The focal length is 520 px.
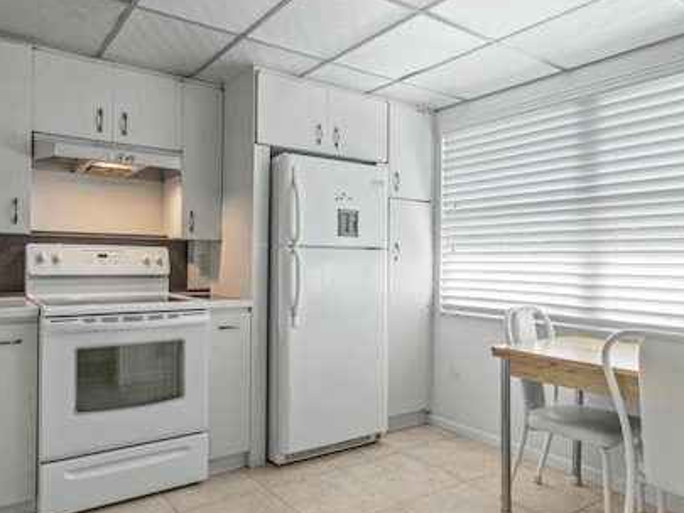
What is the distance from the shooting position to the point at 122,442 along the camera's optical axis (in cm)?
253

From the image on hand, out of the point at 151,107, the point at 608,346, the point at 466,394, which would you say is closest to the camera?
the point at 608,346

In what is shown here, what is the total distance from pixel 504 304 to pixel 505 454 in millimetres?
1192

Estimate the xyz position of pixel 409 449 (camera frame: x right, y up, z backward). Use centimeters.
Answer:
(42, -124, -349)

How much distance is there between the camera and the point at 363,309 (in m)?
3.46

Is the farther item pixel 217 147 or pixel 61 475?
pixel 217 147

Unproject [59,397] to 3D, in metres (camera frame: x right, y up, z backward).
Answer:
(-1.33, -0.66, -2.36)

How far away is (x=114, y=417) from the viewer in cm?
250

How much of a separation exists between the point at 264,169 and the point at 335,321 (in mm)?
1045

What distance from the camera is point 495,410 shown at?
3610 mm

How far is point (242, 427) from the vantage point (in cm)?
307

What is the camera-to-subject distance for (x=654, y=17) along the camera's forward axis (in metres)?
2.56

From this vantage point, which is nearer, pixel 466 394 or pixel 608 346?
pixel 608 346

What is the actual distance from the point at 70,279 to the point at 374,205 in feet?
6.42

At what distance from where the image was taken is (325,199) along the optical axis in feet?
10.6

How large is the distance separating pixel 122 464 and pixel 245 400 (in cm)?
77

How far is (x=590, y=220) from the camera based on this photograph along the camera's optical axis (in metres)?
3.18

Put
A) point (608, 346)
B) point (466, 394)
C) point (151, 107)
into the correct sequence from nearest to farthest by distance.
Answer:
point (608, 346) < point (151, 107) < point (466, 394)

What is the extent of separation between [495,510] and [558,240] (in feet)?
5.21

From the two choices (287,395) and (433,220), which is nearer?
(287,395)

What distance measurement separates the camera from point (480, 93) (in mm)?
3667

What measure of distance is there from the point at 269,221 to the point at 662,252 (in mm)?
2147

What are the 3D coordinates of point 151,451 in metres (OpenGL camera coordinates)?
(-0.98, -0.99, -2.63)
